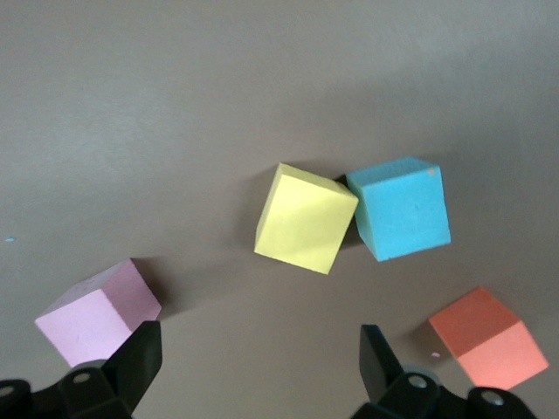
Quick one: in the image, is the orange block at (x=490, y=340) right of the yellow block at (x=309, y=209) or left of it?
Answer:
right
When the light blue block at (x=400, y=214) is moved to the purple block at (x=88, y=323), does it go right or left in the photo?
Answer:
left
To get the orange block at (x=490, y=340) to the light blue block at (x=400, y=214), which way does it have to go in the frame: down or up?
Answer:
up
